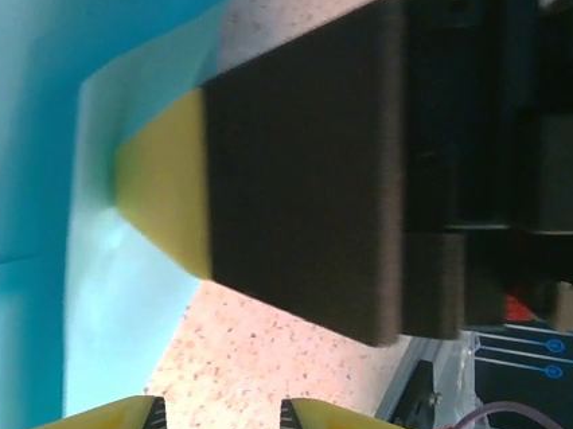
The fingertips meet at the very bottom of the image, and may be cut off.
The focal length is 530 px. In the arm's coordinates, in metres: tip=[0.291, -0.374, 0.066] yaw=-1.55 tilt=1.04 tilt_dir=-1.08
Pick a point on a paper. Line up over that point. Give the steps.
Paper: pixel (14, 178)
Where the gripper would land: (28, 362)
Offset right in the image ≈ -0.003 m
Offset up in the image ≈ 0.044 m
Image right, in the arm's axes = (cos(yaw), sin(yaw)) = (cos(-1.55), sin(-1.55)) = (0.021, -1.000)
Image up, in the arm's axes = (-sin(yaw), cos(yaw)) = (1.000, 0.021)
Move = offset right * image right + offset up * image up = -0.003 * (0.021, -1.000) + 0.044 * (1.000, 0.021) = (0.044, 0.004) m
New position = tip + move = (0.291, -0.374) + (0.044, 0.004) = (0.335, -0.370) m
Length of the move = sqrt(0.044^2 + 0.004^2) = 0.044 m
Lined up before the move (within 0.02 m)? 0.044 >= 0.02, so no
